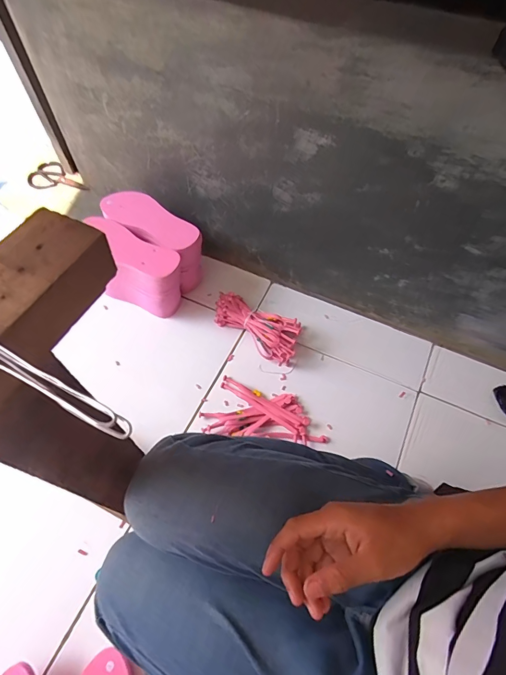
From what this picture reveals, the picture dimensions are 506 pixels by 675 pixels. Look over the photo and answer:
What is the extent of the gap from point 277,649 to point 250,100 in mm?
722

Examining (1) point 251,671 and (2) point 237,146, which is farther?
(2) point 237,146

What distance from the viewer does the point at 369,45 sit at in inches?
18.74

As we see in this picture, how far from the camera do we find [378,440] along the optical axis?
727 millimetres

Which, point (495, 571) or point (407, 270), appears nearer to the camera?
point (495, 571)

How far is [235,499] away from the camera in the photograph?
371mm

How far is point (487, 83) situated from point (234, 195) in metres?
0.458

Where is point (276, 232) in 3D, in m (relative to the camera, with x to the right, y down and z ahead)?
(0.050, -0.224, 0.801)

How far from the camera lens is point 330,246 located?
761 millimetres

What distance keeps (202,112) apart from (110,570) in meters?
0.713

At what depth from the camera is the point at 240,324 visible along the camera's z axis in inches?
32.97

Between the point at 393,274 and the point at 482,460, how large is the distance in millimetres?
387

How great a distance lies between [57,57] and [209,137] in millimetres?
319

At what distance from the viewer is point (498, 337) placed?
722 millimetres

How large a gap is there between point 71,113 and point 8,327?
0.790 metres

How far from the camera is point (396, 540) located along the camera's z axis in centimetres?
32.2

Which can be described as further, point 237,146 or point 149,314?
point 149,314

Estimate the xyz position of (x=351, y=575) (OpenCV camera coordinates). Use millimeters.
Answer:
(80, 193, 304)

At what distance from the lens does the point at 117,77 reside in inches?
26.58

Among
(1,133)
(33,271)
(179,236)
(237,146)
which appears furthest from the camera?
(1,133)

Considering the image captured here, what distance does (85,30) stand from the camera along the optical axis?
2.066 ft

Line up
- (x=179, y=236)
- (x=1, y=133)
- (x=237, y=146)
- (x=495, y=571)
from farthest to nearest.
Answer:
(x=1, y=133) → (x=179, y=236) → (x=237, y=146) → (x=495, y=571)

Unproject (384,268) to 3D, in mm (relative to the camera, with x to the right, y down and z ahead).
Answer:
(259, -136, 739)
